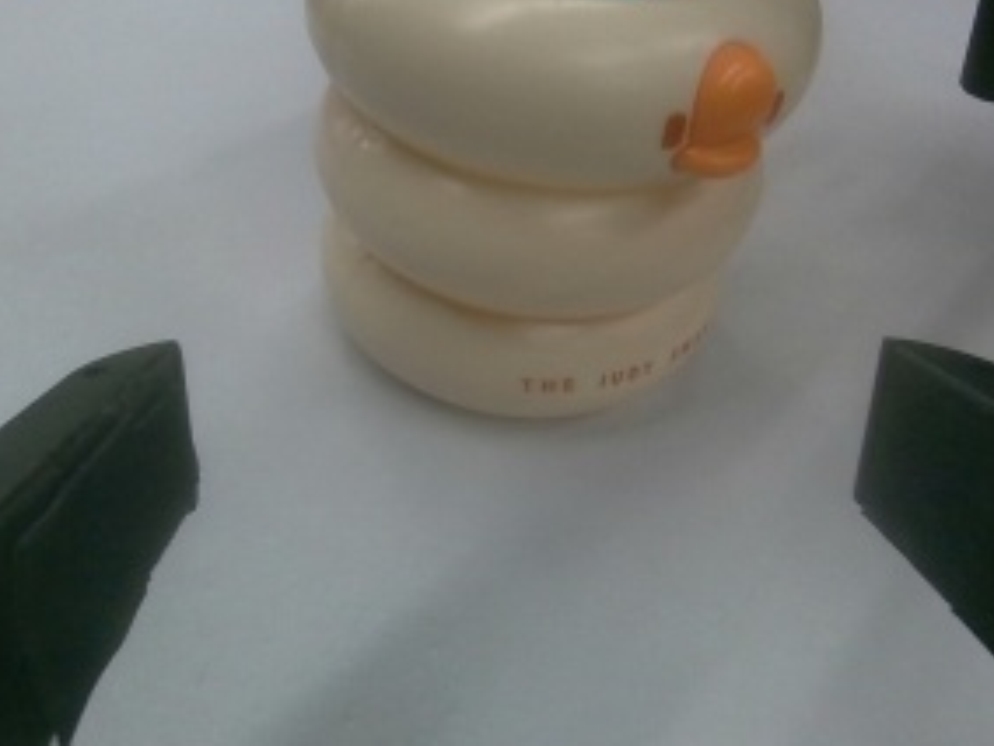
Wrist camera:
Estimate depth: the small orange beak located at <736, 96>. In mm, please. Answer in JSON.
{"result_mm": 119}
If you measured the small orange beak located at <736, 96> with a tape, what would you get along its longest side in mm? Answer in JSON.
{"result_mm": 20}
